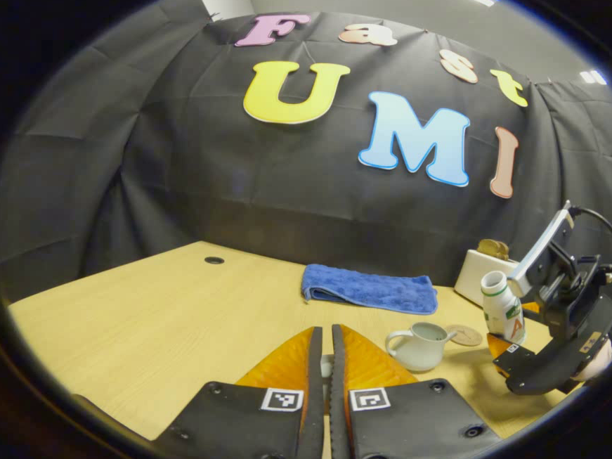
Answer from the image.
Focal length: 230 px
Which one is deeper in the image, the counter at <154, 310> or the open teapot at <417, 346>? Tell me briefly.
The counter, by depth.
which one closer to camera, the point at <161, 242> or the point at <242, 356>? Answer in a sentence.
Pretty sure it's the point at <242, 356>.
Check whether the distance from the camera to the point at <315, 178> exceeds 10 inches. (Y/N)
Y
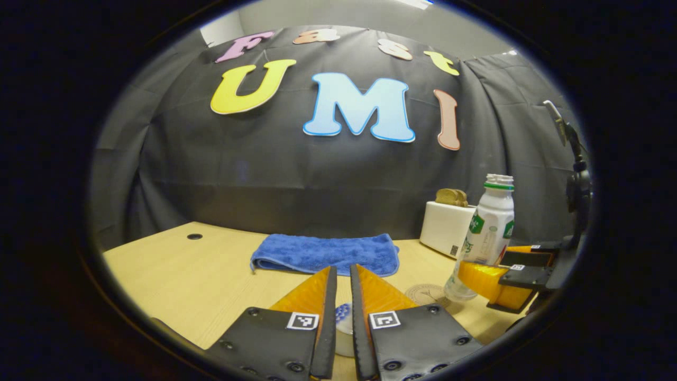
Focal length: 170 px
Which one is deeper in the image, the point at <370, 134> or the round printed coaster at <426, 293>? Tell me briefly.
The point at <370, 134>, by depth.
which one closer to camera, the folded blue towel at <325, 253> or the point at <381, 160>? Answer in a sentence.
Pretty sure it's the folded blue towel at <325, 253>.
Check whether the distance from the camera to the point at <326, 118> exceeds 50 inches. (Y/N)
N
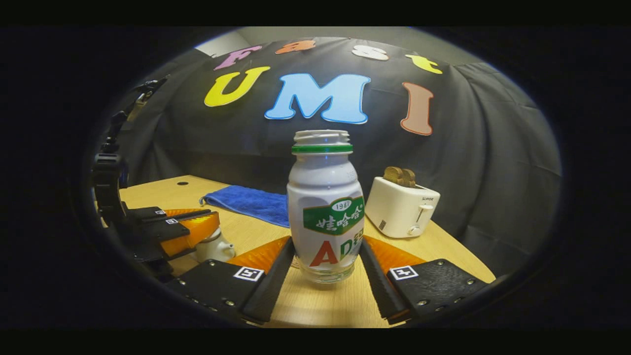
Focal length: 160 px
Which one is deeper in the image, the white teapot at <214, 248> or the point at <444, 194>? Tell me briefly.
The point at <444, 194>, by depth.
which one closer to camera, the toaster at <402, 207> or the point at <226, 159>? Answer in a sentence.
Pretty sure it's the toaster at <402, 207>.
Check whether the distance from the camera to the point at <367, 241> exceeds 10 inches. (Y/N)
N
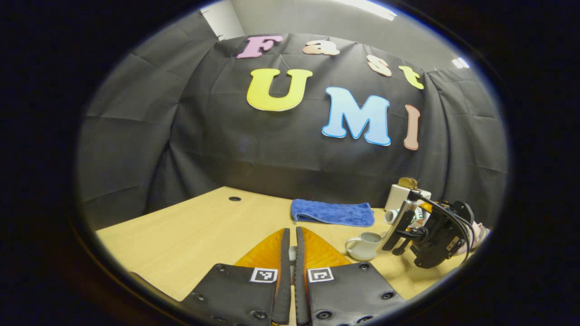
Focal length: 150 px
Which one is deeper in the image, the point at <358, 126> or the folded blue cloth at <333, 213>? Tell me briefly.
The point at <358, 126>, by depth.
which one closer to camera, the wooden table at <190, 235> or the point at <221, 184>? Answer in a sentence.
Pretty sure it's the wooden table at <190, 235>.
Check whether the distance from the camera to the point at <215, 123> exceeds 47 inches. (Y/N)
N
